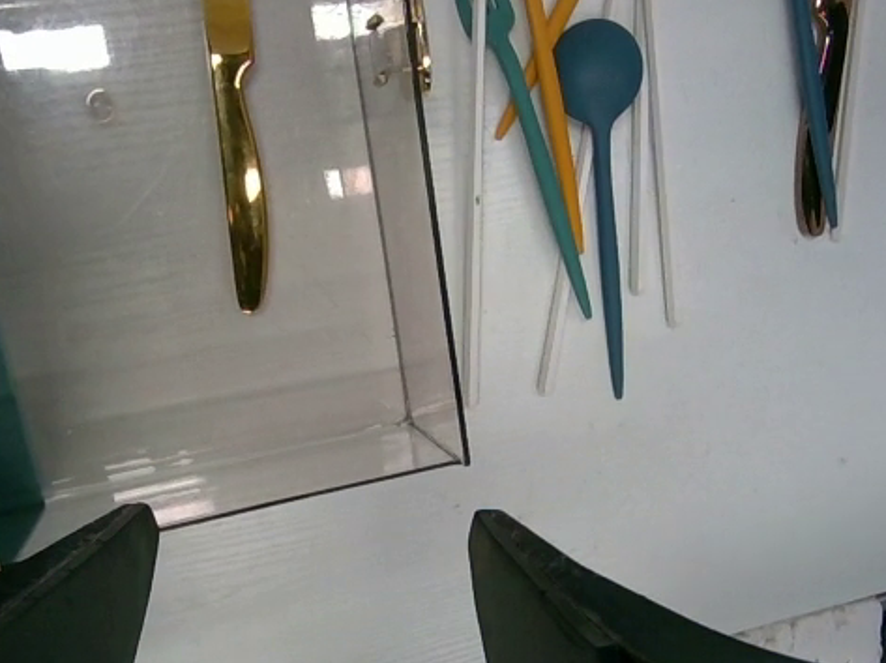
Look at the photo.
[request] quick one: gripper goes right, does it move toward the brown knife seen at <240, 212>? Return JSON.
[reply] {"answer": false}
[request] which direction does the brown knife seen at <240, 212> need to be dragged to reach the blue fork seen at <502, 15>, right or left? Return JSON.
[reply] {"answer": "right"}
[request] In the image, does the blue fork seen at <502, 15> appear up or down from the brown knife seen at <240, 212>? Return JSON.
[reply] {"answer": "up"}
